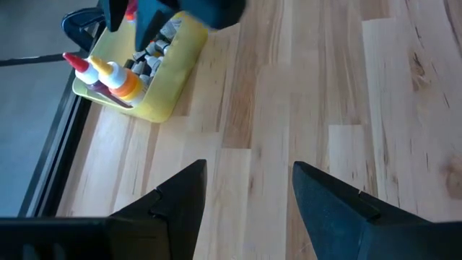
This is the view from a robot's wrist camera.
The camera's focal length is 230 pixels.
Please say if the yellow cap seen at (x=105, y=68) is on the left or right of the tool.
left
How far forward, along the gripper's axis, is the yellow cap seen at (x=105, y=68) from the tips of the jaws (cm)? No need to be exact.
16 cm
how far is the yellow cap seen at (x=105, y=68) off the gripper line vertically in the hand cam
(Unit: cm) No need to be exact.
up by 3 cm
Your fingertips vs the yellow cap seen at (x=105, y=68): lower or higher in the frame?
lower
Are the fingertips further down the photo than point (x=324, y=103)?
yes
